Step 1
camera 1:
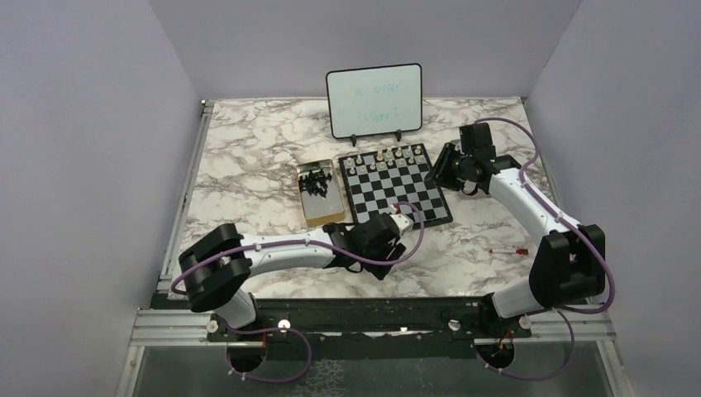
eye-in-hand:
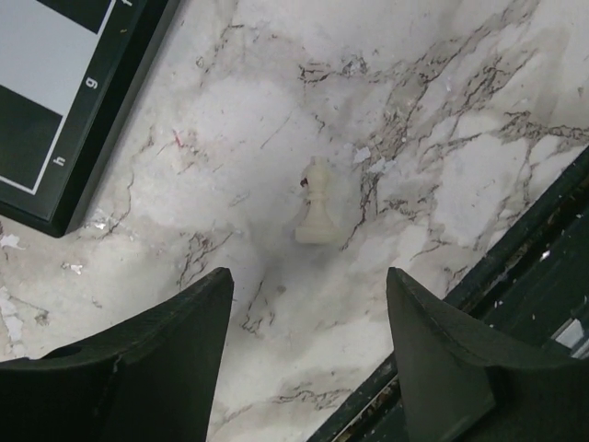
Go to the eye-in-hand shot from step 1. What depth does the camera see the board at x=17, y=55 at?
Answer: That's 14.7 cm.
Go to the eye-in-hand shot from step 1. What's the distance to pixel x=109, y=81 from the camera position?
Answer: It's 15.1 cm away.
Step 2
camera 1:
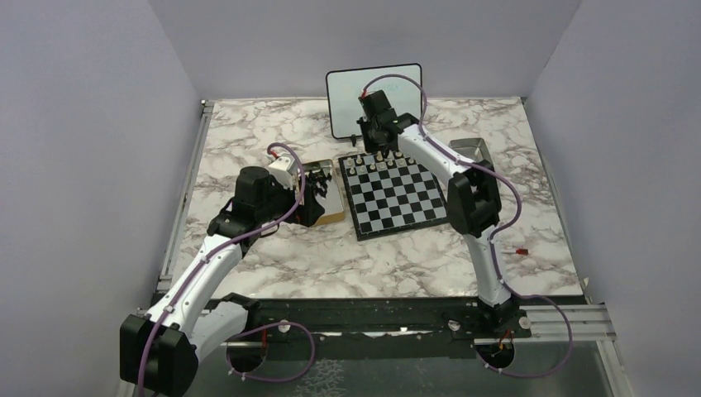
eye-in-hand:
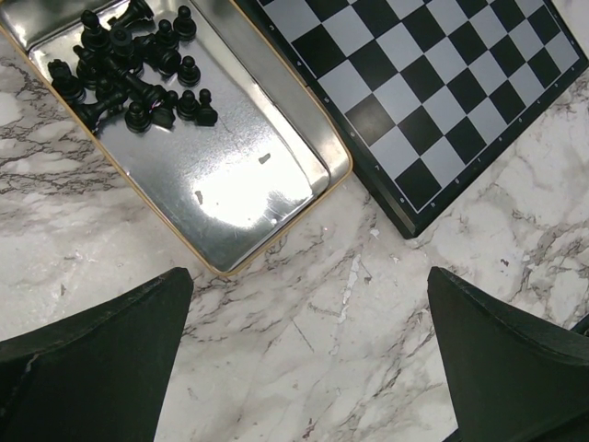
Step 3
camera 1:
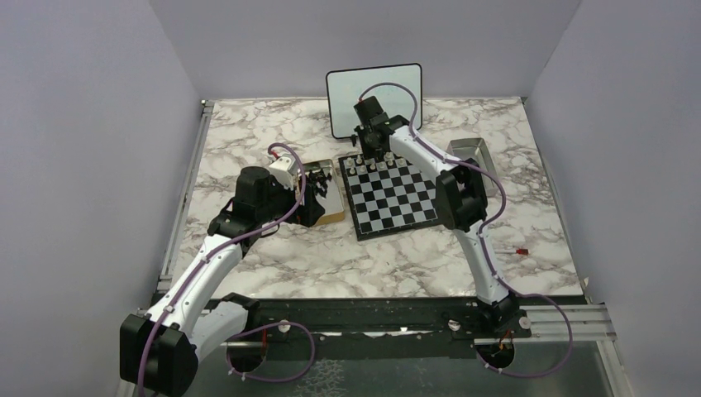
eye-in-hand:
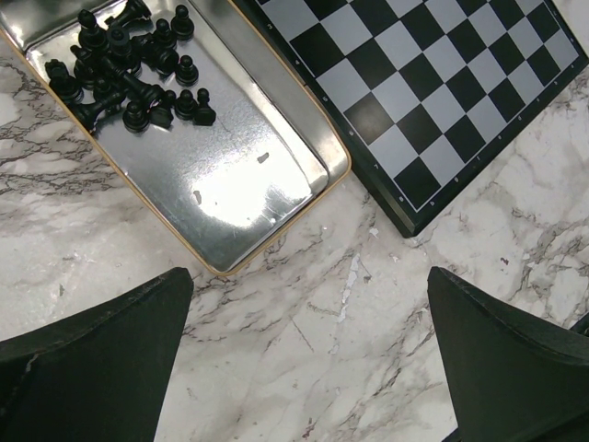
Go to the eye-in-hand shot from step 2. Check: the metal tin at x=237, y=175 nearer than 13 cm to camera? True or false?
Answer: False.
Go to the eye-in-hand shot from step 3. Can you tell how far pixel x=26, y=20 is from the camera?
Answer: It's about 24.3 cm away.
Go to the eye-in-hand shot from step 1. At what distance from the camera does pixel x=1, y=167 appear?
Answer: The depth is 15.7 cm.
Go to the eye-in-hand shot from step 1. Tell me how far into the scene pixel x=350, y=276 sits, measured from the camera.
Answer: 19.6 cm.
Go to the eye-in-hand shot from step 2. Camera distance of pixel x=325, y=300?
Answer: That's 29.8 cm.
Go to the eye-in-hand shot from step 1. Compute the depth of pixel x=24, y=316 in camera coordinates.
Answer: It's roughly 19.0 cm from the lens.
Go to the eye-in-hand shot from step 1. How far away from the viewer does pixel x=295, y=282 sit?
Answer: The camera is 19.4 cm from pixel x=295, y=282.
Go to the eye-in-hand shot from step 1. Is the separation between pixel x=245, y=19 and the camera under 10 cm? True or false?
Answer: False.
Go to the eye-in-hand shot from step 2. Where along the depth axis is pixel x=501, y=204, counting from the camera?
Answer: Its depth is about 35.0 cm.
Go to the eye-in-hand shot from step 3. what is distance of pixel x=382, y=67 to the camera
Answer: 31.3 cm.
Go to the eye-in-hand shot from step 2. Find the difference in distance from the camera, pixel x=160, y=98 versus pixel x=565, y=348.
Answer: About 20.0 cm further away.
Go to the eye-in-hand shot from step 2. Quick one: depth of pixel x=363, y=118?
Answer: I'd say 30.5 cm.
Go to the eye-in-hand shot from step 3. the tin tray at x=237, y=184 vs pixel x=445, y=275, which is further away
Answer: The tin tray at x=237, y=184 lies farther out.
